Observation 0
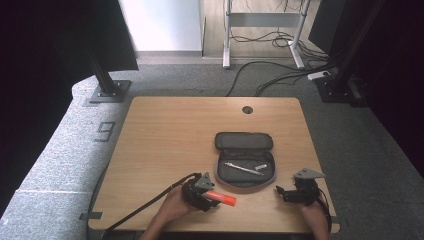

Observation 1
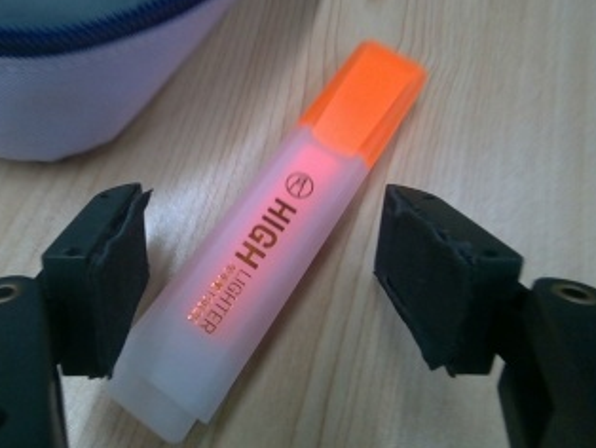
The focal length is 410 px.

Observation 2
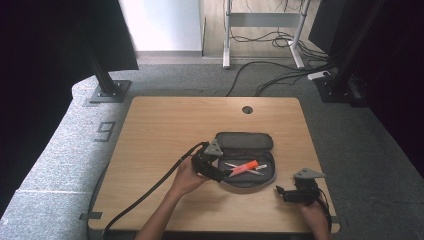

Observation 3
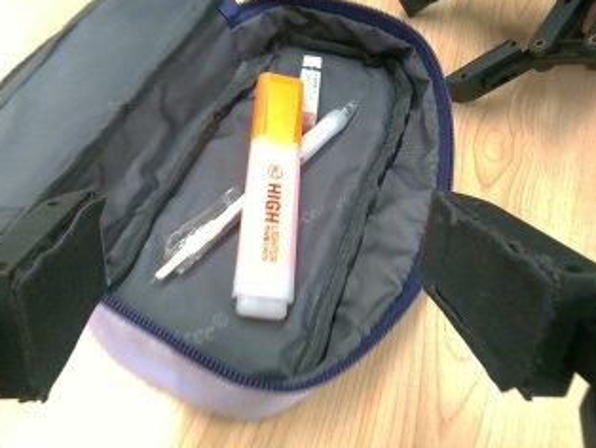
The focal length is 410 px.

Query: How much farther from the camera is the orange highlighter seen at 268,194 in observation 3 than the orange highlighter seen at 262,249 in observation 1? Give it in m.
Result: 0.088 m
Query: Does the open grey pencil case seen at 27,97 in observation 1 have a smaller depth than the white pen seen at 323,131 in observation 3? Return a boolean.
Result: true
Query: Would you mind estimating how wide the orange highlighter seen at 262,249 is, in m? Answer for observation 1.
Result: about 0.025 m
